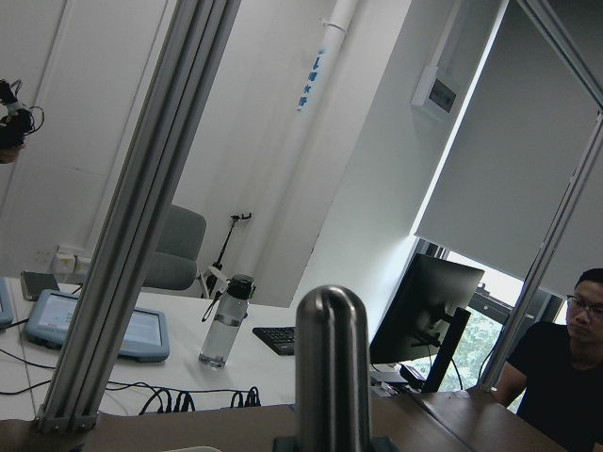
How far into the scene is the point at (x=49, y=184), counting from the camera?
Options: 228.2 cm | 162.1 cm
228.2 cm
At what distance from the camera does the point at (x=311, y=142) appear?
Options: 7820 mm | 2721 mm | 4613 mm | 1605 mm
2721 mm
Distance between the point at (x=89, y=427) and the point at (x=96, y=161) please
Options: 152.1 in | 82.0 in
82.0 in
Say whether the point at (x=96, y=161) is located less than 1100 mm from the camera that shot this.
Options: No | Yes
No
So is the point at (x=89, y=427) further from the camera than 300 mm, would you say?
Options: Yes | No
Yes
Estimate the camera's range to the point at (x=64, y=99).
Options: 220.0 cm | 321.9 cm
220.0 cm
